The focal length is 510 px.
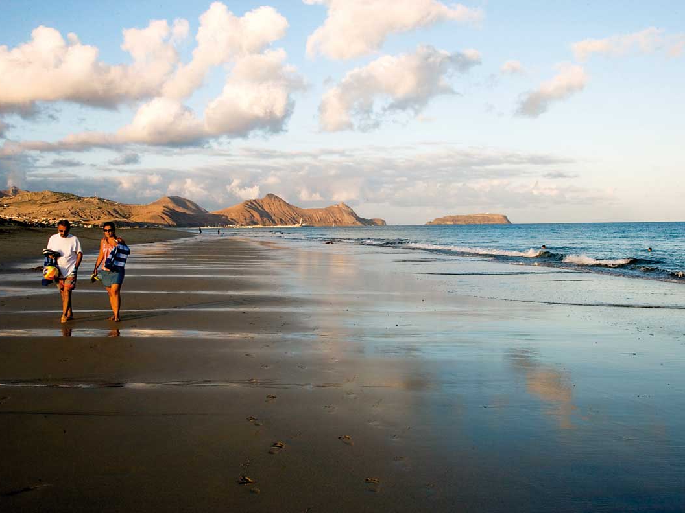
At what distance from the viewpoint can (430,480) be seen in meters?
3.74

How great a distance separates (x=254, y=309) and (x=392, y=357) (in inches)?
210

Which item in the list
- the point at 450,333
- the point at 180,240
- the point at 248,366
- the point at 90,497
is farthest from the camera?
the point at 180,240

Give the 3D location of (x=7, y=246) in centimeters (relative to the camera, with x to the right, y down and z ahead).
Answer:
(-2056, -61, 3141)

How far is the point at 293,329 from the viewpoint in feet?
31.5

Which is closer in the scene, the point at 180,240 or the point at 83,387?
the point at 83,387

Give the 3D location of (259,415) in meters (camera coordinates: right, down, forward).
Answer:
(-0.80, 1.55, 4.99)

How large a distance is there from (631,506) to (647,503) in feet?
0.43

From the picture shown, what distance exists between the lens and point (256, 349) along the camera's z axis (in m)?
7.88

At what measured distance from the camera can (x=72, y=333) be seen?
8779 mm

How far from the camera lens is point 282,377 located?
6.36 metres

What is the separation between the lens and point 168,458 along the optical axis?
4.00m

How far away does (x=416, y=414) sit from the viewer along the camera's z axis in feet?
16.8

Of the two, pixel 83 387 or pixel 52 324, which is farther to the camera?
pixel 52 324

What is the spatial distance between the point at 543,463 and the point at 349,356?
379 centimetres

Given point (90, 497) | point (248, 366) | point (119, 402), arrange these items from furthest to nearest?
point (248, 366)
point (119, 402)
point (90, 497)

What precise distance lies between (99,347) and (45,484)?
4.52 meters

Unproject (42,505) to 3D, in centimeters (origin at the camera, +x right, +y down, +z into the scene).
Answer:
(-195, 162, 333)

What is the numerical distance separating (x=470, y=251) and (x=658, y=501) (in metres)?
43.1

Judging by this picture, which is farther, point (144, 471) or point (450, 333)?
point (450, 333)

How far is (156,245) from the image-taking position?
48565mm

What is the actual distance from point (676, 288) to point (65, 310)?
62.3ft

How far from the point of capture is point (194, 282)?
17.7 metres
